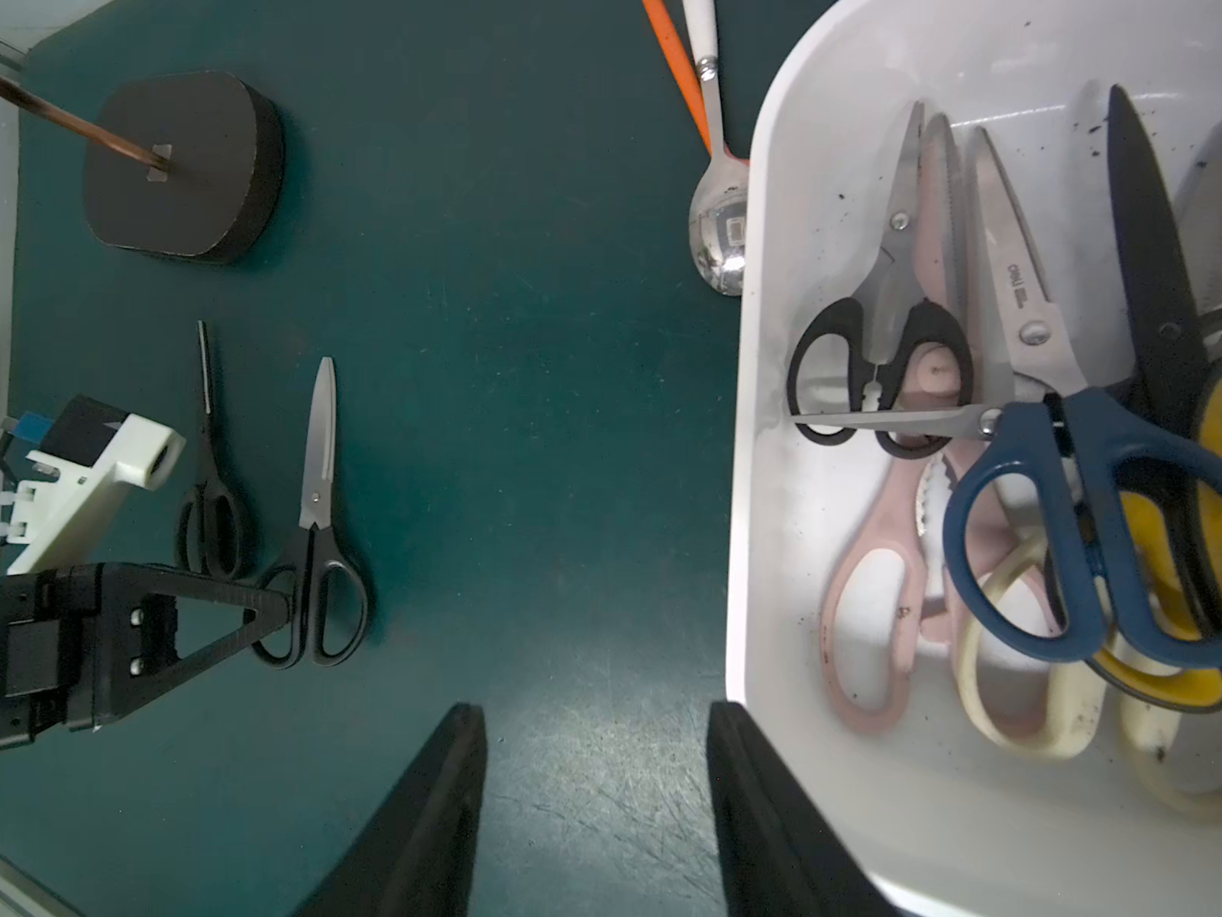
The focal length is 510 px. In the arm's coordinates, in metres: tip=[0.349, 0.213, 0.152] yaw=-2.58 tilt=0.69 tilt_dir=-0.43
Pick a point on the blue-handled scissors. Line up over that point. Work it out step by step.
Blue-handled scissors: pixel (1078, 418)
Spot straight below the gripper: (722, 608)
Offset right in the image ≈ 0.108 m
Offset up in the image ≈ 0.066 m
Image right, in the arm's axes = (cos(yaw), sin(yaw)) = (cos(-2.58), sin(-2.58)) = (-0.846, -0.533)
Image up, in the arm's axes = (-sin(yaw), cos(yaw)) = (0.533, -0.846)
Move = offset right * image right + offset up * image up = 0.108 * (-0.846, -0.533) + 0.066 * (0.533, -0.846) = (-0.056, -0.113) m
Target = tip + move = (0.349, 0.213) + (-0.056, -0.113) = (0.293, 0.100) m
Distance to move = sqrt((-0.056)^2 + (-0.113)^2) = 0.126 m
Lined up before the move (within 0.02 m)? 0.126 >= 0.02, so no
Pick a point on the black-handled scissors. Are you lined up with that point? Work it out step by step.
Black-handled scissors: pixel (884, 319)
Spot straight below the gripper: (722, 608)
Offset right in the image ≈ 0.063 m
Offset up in the image ≈ 0.107 m
Image right, in the arm's axes = (cos(yaw), sin(yaw)) = (cos(-2.58), sin(-2.58)) = (-0.846, -0.533)
Image up, in the arm's axes = (-sin(yaw), cos(yaw)) = (0.533, -0.846)
Move = offset right * image right + offset up * image up = 0.063 * (-0.846, -0.533) + 0.107 * (0.533, -0.846) = (0.004, -0.124) m
Target = tip + move = (0.349, 0.213) + (0.004, -0.124) = (0.353, 0.089) m
Distance to move = sqrt(0.004^2 + (-0.124)^2) = 0.124 m
Lined up (within 0.02 m)? 0.124 >= 0.02, so no
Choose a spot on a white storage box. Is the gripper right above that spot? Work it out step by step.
White storage box: pixel (976, 829)
Spot straight below the gripper: (722, 608)
Offset right in the image ≈ 0.080 m
Offset up in the image ≈ -0.051 m
Image right, in the arm's axes = (cos(yaw), sin(yaw)) = (cos(-2.58), sin(-2.58)) = (-0.846, -0.533)
Image up, in the arm's axes = (-sin(yaw), cos(yaw)) = (0.533, -0.846)
Move = offset right * image right + offset up * image up = 0.080 * (-0.846, -0.533) + (-0.051) * (0.533, -0.846) = (-0.095, 0.001) m
Target = tip + move = (0.349, 0.213) + (-0.095, 0.001) = (0.254, 0.214) m
Distance to move = sqrt((-0.095)^2 + 0.001^2) = 0.095 m
Lined up (within 0.02 m)? 0.095 >= 0.02, so no
